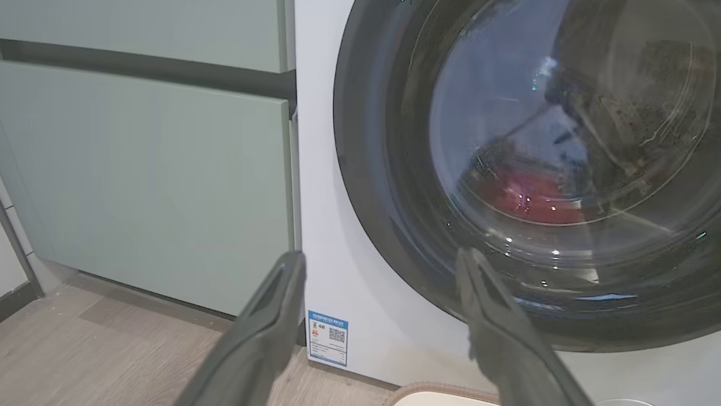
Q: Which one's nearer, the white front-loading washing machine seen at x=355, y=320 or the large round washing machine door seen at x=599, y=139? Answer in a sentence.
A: Between the white front-loading washing machine seen at x=355, y=320 and the large round washing machine door seen at x=599, y=139, the one that comes first in depth is the large round washing machine door.
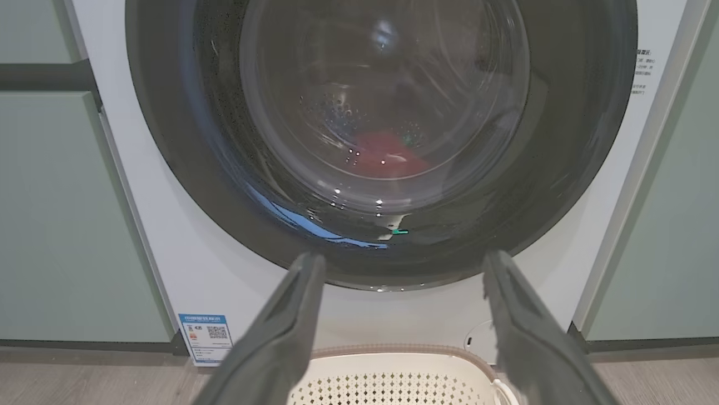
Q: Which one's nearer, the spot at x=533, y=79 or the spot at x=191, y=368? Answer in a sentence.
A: Between the spot at x=533, y=79 and the spot at x=191, y=368, the one that comes first in depth is the spot at x=533, y=79.
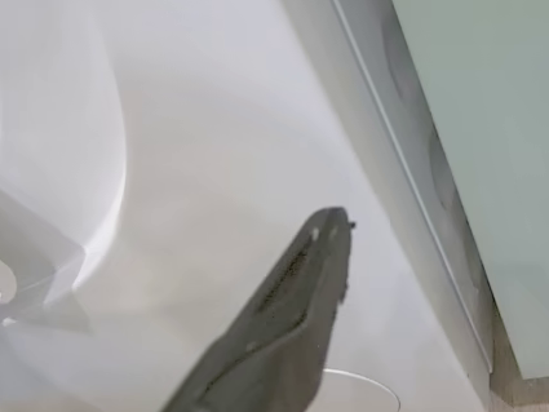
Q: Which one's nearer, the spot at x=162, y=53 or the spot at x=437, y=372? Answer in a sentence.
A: Between the spot at x=162, y=53 and the spot at x=437, y=372, the one that comes first in depth is the spot at x=162, y=53.
